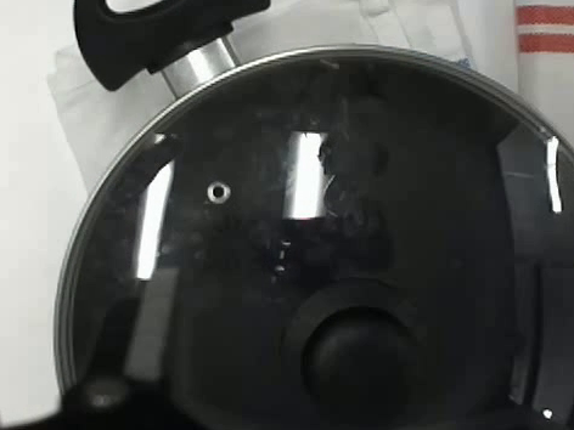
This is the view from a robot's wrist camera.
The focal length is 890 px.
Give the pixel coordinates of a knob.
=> column 363, row 365
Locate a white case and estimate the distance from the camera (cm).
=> No white case in view.
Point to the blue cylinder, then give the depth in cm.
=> Not visible.
